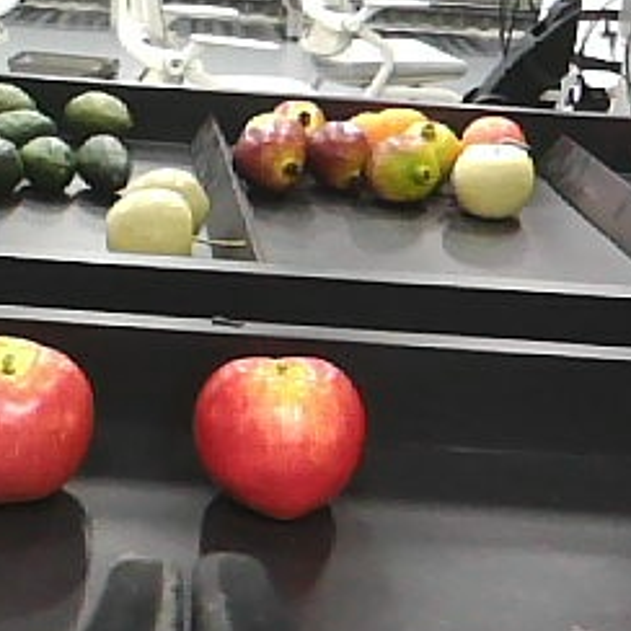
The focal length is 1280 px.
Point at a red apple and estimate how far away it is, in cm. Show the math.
Location: (280, 425)
Endpoints: (195, 438), (363, 438)
Apparent size = 363 - 195 = 168 px
Real size ≈ 9.5 cm
Depth = focal length · real size / apparent size = 1280 · 9.5 / 168 = 72.4 cm
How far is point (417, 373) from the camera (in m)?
0.82
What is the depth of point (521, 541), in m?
0.72
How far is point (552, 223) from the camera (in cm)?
136.2
